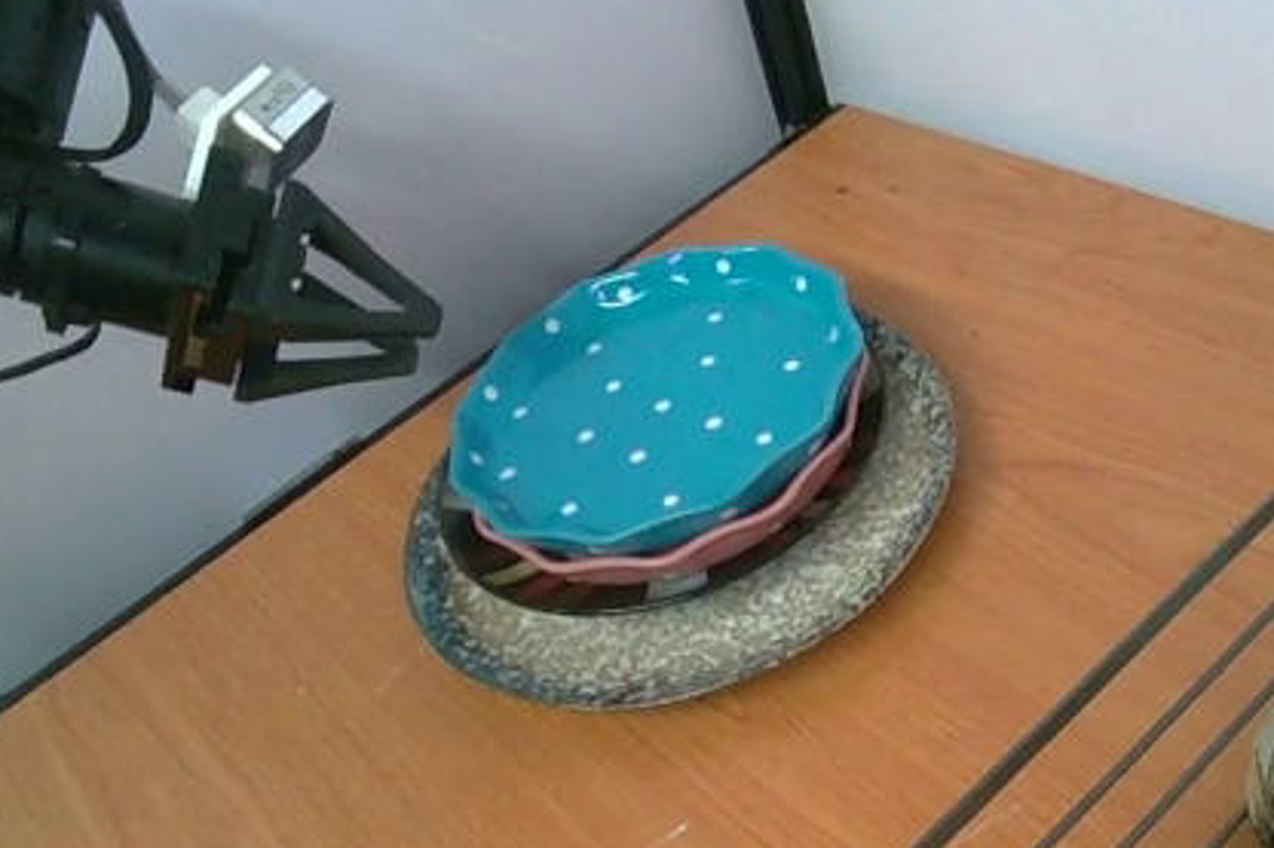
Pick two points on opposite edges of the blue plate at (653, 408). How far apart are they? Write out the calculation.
Actual size ~ 19.4 cm
Opposite edges: (455, 480), (858, 325)
Size in the image = sqrt((858 - 455)**2 + (480 - 325)**2) = 432 px
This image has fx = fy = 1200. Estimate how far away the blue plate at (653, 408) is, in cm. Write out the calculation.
Distance from the camera = focal length * actual size / size in the image = 1200 * 19.4 / 432 = 53.9 cm
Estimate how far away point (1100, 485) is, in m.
0.53
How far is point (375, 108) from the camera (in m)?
0.69
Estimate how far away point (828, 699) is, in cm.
49.1
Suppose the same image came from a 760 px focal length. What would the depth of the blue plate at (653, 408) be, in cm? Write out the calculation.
Distance from the camera = focal length * actual size / size in the image = 760 * 19.4 / 432 = 34.1 cm
